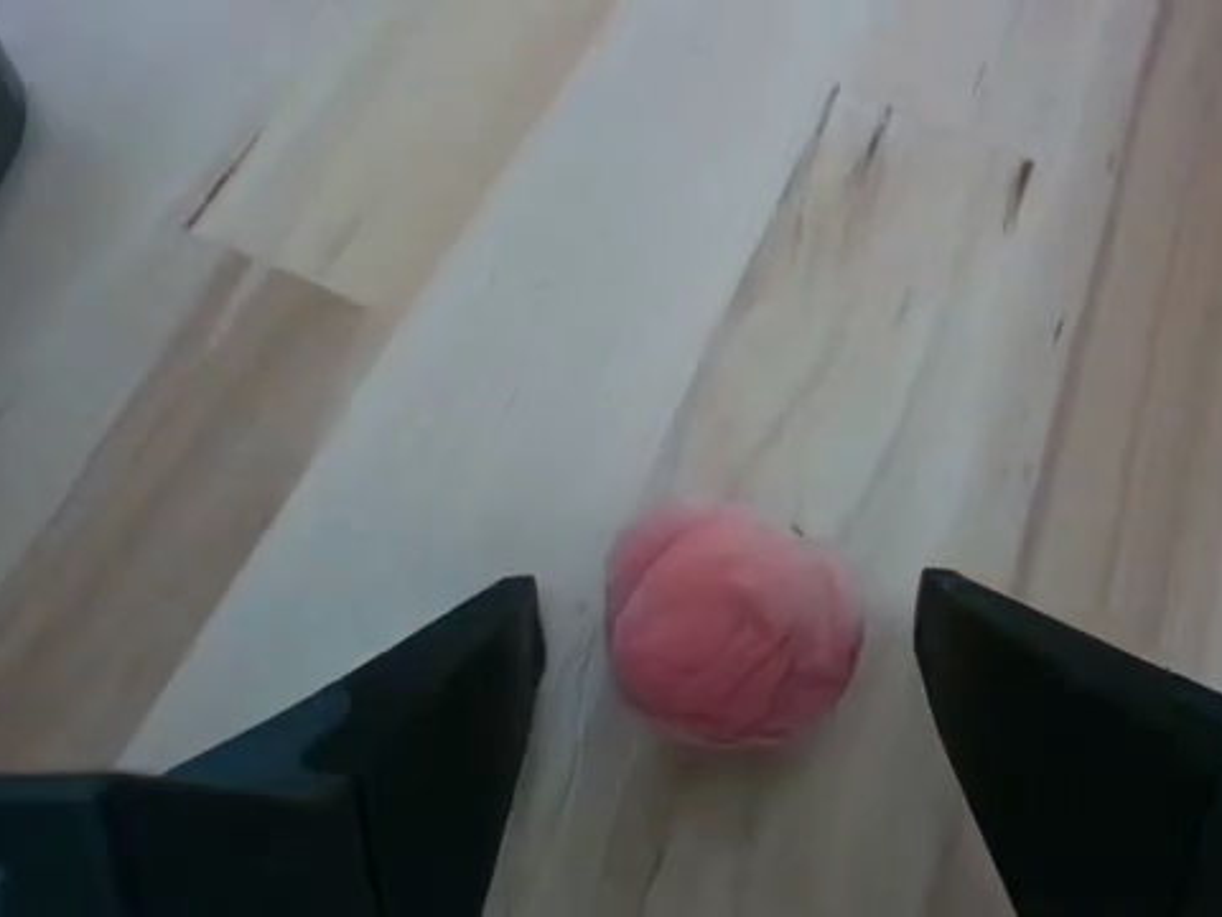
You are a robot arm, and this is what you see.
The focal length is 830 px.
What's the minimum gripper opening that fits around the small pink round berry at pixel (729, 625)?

roughly 1.2 inches

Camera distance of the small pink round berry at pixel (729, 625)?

roughly 3.6 inches

